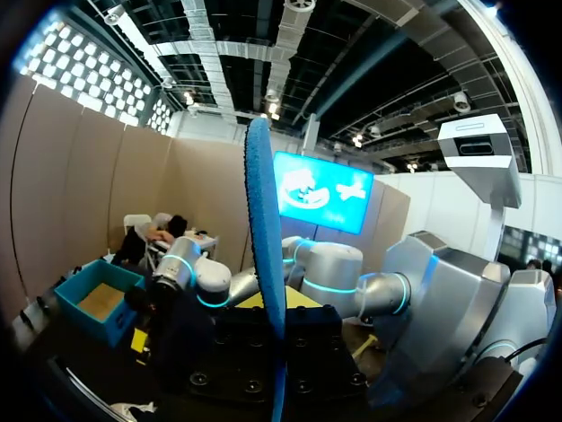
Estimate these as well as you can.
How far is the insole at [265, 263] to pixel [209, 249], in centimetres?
My estimate is 232.1 centimetres.
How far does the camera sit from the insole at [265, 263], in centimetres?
6.9 centimetres from the camera.
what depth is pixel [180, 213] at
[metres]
Approximately 2.390 metres.
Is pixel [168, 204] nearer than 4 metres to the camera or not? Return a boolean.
true
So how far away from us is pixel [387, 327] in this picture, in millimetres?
Around 431 millimetres.
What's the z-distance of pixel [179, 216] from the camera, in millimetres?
Somewhere near 1777 millimetres.
